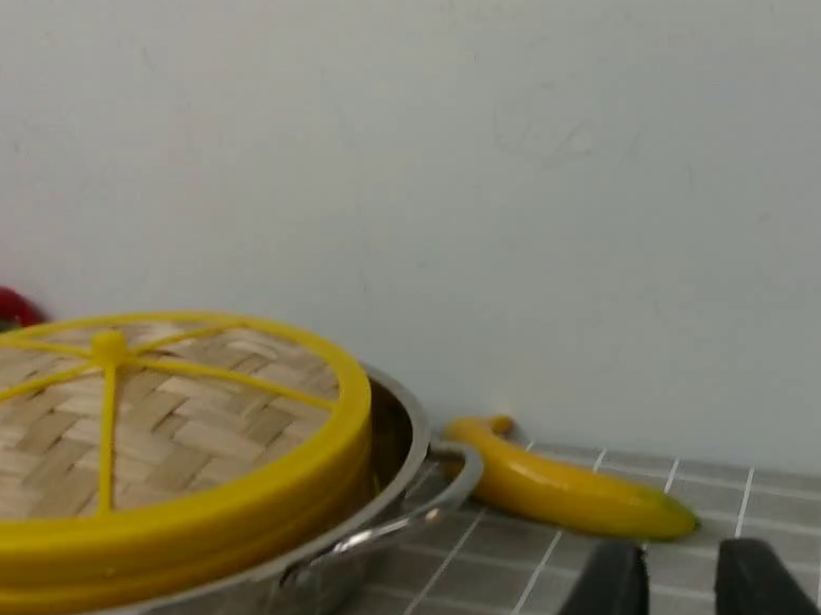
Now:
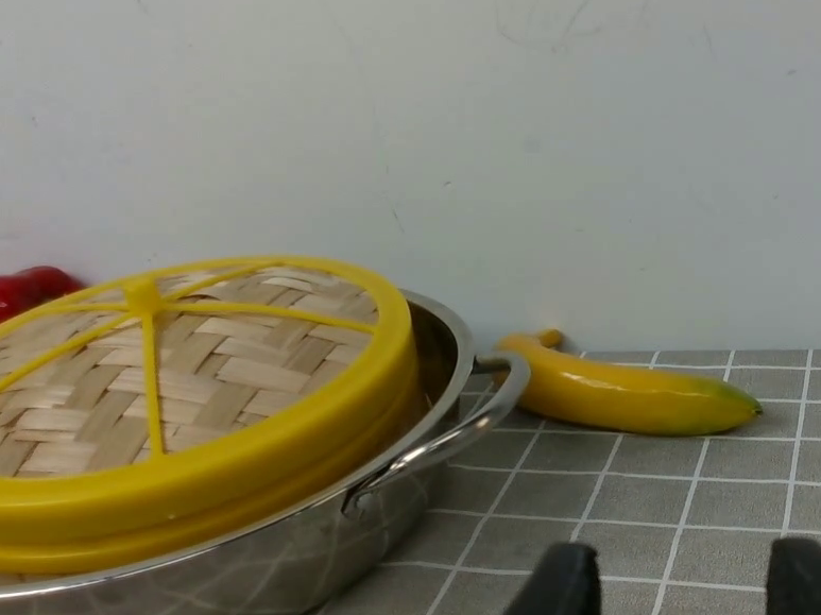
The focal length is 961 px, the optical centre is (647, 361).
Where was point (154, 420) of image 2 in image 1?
[105, 474]
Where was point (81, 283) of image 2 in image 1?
[37, 309]
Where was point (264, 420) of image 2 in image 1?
[216, 485]
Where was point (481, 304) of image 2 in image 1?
[438, 384]
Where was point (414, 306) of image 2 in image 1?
[375, 384]
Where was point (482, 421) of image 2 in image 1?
[432, 512]
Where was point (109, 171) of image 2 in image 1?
[87, 209]
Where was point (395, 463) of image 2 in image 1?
[339, 545]
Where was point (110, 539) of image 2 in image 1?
[43, 589]
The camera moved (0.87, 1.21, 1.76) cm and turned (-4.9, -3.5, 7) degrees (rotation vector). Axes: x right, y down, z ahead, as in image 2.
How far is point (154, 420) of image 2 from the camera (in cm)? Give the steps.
Match in image 1: (105, 474)
Lens distortion: small
With the camera's turn undone = (105, 474) rotated by (4.9, 3.5, -7) degrees = (196, 448)
Shift in x = 196 − 154 = 42 px
Pixels from centre = 196 − 647 = -451 px
Depth = (focal length × move right − pixels from centre × move ahead) / shift = (961 × 0.87 − (-451) × 1.76) / 42 = (836.07 − (-793.76)) / 42 = 1629.83 / 42 = 38.8 cm
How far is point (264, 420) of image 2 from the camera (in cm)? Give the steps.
Match in image 1: (216, 485)
Lens distortion: small
With the camera's turn undone = (216, 485) rotated by (4.9, 3.5, -7) degrees = (301, 447)
Shift in x = 301 − 264 = 37 px
Pixels from centre = 301 − 647 = -346 px
Depth = (focal length × move right − pixels from centre × move ahead) / shift = (961 × 0.87 − (-346) × 1.76) / 37 = (836.07 − (-608.96)) / 37 = 1445.03 / 37 = 39.1 cm
